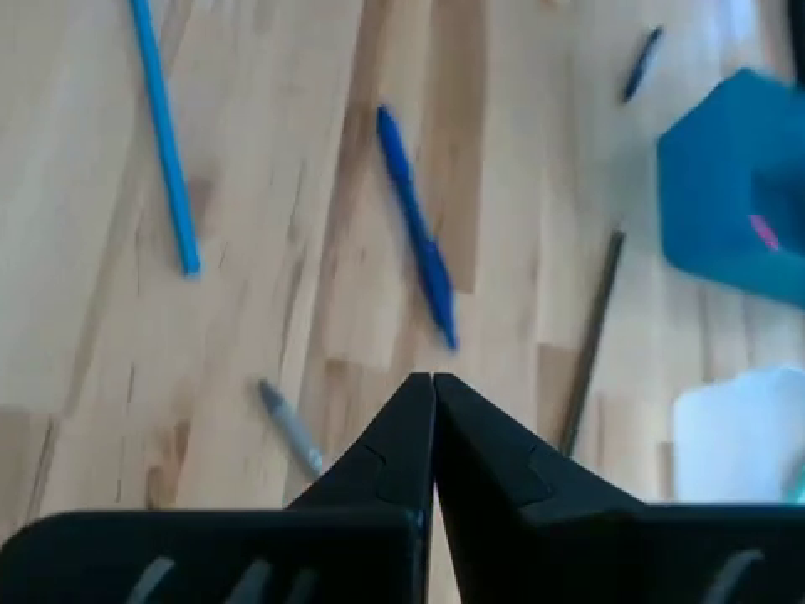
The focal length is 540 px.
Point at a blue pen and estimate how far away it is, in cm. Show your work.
Pixel: (426, 250)
Endpoints: (383, 105), (456, 350)
Size in pixels = sqrt((456 - 383)**2 + (350 - 105)**2) = 256 px
True size ~ 13.8 cm
Distance = focal length * true size / size in pixels = 540 * 13.8 / 256 = 29.1 cm
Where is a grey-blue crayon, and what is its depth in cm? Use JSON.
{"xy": [284, 418], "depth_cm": 24.2}
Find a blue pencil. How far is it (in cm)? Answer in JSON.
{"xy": [153, 106], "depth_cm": 25.2}
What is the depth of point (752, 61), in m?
0.470
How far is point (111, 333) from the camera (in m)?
0.224
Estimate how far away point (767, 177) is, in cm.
43.4
